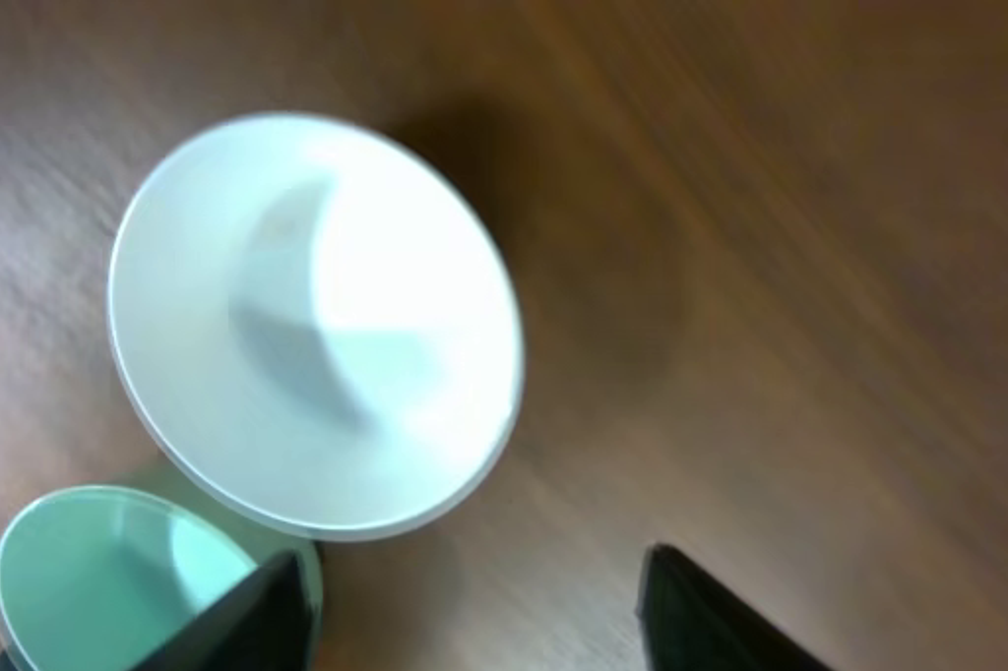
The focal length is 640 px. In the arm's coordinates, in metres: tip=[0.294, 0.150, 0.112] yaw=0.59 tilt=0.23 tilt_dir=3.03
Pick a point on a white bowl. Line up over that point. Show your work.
White bowl: pixel (315, 315)
Where the gripper would land: (547, 349)
Gap right in the image: about -0.080 m
Gap up in the image: about 0.008 m
Image right, in the arm's axes = (cos(yaw), sin(yaw)) = (cos(0.59), sin(0.59)) = (0.831, 0.556)
Image up, in the arm's axes = (-sin(yaw), cos(yaw)) = (-0.556, 0.831)
Move = gap right * image right + gap up * image up = -0.080 * (0.831, 0.556) + 0.008 * (-0.556, 0.831) = (-0.071, -0.038) m
Goal = tip + move = (0.294, 0.150) + (-0.071, -0.038) = (0.223, 0.112) m
Distance to move = sqrt((-0.071)^2 + (-0.038)^2) = 0.081 m
Lined up to begin with (within 0.02 m)? 0.081 >= 0.02, so no
